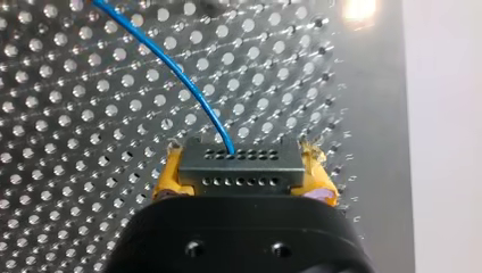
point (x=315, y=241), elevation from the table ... 21cm
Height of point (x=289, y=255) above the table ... 21cm
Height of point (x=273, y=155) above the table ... 16cm
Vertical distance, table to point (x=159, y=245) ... 21cm
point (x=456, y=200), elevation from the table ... 0cm
